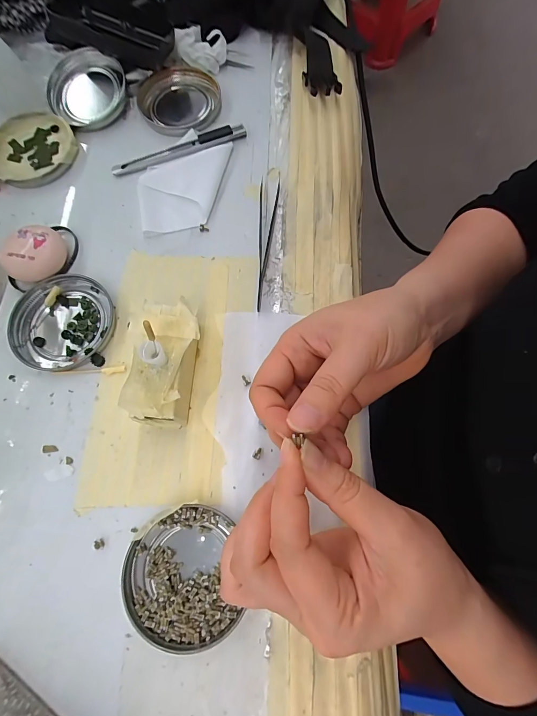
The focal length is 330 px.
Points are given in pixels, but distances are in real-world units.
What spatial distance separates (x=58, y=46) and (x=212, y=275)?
30.1 centimetres

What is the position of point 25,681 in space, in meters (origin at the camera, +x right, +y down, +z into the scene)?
(-0.146, 0.195, 0.197)

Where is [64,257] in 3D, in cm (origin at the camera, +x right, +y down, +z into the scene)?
(-16.8, -8.3, 27.8)

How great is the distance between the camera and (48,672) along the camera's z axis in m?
0.199

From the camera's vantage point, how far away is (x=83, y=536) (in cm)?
22.1

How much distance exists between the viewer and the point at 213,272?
0.277m

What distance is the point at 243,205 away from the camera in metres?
0.297

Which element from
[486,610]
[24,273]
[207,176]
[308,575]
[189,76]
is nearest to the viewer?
[308,575]

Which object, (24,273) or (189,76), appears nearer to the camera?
(24,273)

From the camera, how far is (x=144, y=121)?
0.324m

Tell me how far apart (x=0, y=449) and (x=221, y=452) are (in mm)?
161

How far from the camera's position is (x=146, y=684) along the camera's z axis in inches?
7.66

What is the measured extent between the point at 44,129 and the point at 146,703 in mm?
467

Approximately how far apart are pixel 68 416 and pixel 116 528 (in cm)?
8.8

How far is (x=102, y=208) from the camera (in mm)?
300

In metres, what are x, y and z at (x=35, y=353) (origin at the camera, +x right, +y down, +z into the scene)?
(-0.180, -0.003, 0.259)

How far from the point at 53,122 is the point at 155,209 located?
14.5cm

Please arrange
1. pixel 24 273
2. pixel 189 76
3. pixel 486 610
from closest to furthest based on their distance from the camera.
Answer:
1. pixel 486 610
2. pixel 24 273
3. pixel 189 76

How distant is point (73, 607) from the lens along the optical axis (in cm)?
20.9

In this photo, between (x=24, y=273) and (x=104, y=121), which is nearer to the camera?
(x=24, y=273)

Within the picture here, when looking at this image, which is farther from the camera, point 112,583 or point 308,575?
point 112,583

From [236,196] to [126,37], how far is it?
21.5 cm

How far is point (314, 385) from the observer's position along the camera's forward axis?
165 millimetres
